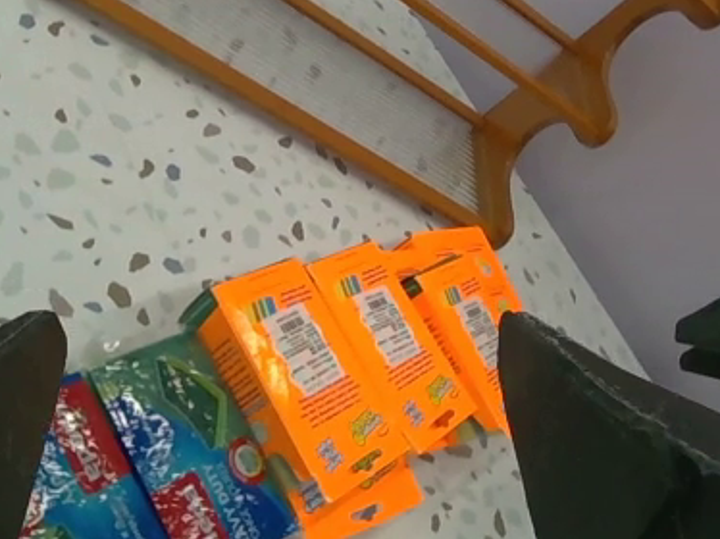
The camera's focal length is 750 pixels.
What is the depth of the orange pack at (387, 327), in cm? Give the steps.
Physical size ≈ 13.0 cm
Edge pixels: (343, 252), (448, 431)
Apparent size = √((448 - 343)² + (431 - 252)²) = 208 px
Distance = focal length · physical size / apparent size = 750 · 13.0 / 208 = 46.9 cm
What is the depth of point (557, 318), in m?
0.78
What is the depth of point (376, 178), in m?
0.69
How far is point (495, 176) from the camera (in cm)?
79.9
